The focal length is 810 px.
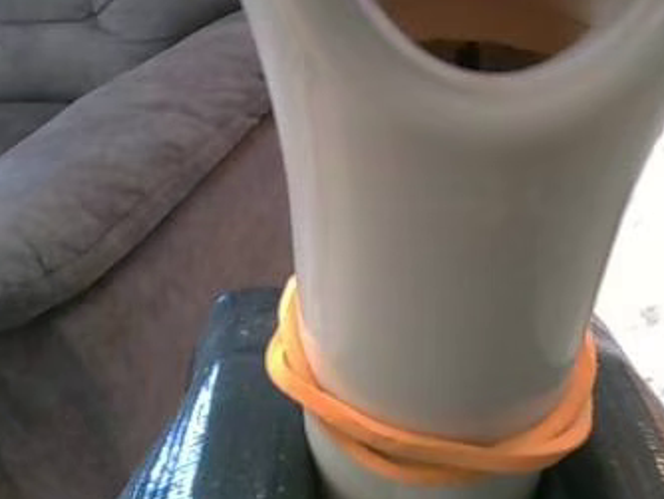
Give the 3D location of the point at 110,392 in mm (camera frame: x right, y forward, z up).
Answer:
(-218, 795, -141)

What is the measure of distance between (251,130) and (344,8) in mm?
882

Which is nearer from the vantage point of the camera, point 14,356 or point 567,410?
point 567,410

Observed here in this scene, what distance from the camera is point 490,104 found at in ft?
0.212

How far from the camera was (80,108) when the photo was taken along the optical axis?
2.977 ft

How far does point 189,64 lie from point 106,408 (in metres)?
0.400

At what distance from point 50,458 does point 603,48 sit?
904 millimetres

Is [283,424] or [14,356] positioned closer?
[283,424]

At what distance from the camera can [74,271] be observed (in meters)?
0.723

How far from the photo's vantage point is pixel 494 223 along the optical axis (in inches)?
2.76

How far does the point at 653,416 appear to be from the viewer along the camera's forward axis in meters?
0.077

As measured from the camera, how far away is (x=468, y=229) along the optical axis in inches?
2.78

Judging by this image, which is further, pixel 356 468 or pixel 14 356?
pixel 14 356

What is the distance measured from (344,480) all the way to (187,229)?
0.806 m

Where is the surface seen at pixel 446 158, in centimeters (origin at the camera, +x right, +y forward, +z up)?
(0.9, 6.7, 0.7)

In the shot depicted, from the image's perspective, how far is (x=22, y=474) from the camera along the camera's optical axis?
0.923 meters

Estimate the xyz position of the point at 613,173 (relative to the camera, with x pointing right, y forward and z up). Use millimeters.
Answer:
(25, 71, 7)

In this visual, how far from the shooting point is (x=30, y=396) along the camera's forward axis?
818 mm

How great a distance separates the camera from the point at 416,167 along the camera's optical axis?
2.68 inches
